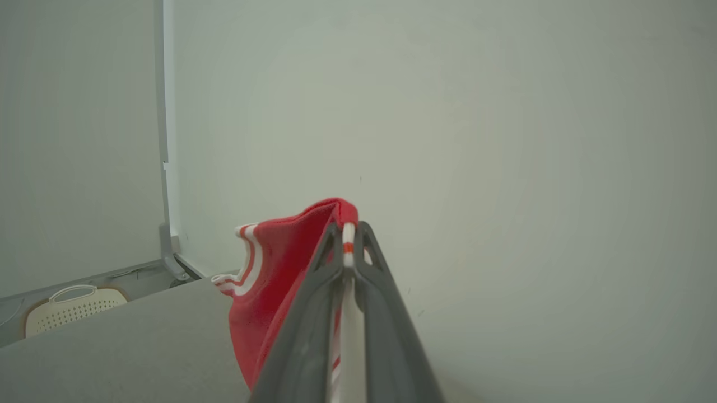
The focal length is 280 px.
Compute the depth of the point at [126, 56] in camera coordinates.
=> 80.8cm
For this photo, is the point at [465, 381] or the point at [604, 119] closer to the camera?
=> The point at [604, 119]
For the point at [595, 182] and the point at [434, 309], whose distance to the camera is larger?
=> The point at [434, 309]
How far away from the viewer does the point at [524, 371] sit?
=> 41.8cm
